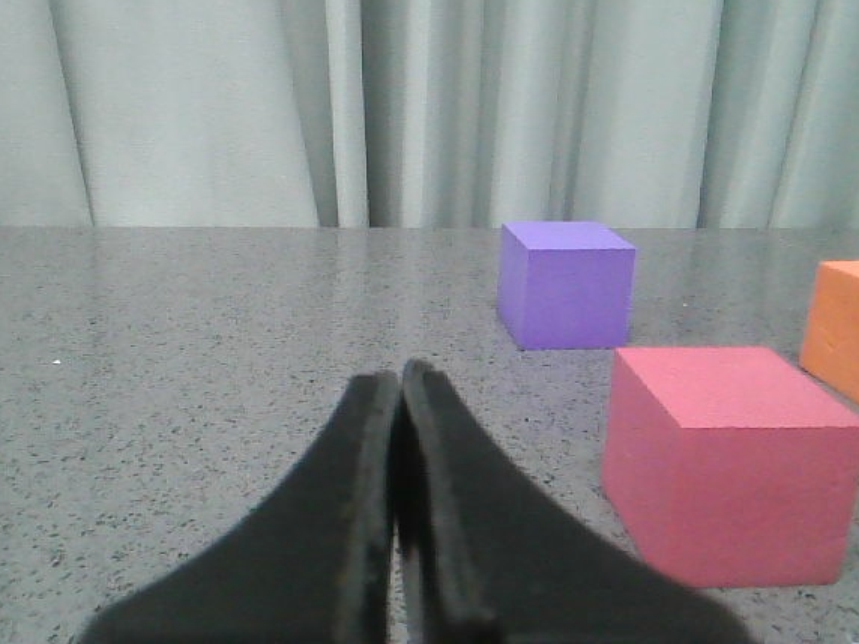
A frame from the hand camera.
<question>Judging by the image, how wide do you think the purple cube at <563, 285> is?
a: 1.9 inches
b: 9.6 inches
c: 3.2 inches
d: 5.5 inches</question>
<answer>c</answer>
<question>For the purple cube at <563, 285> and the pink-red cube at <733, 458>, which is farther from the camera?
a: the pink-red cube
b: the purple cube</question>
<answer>b</answer>
